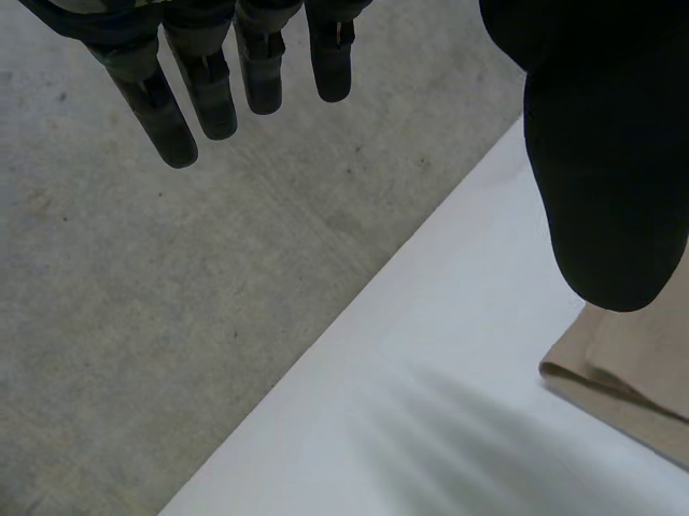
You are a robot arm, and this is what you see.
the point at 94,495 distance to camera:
58.0 centimetres
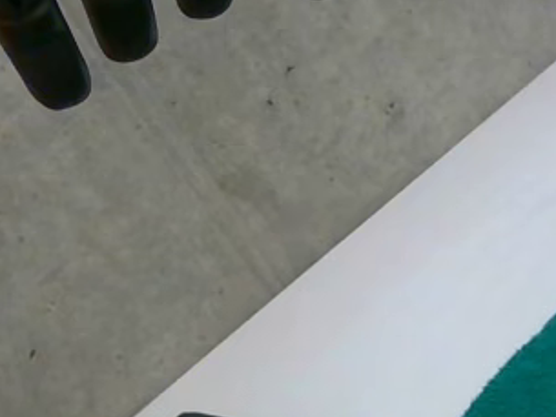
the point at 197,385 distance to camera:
61.2 centimetres
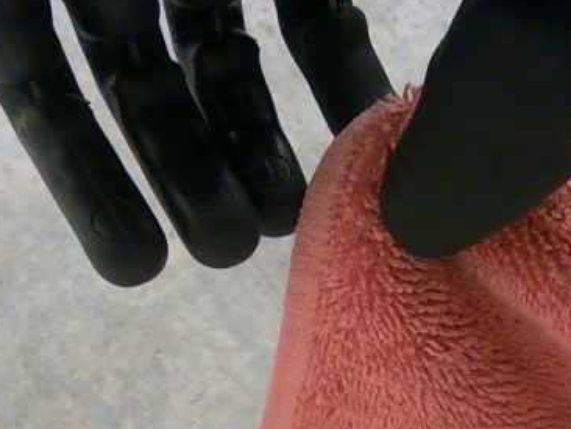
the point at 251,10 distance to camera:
77.4 centimetres
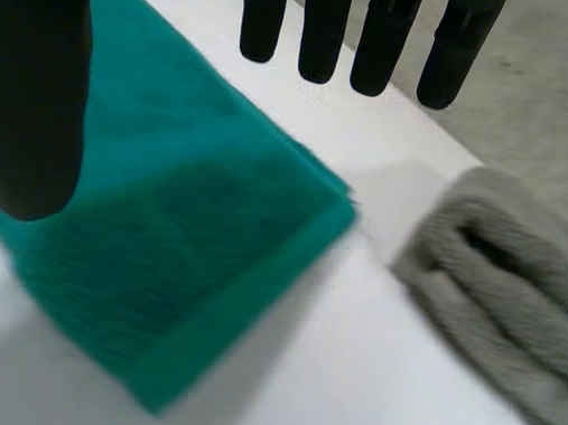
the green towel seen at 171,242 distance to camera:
18.4 centimetres
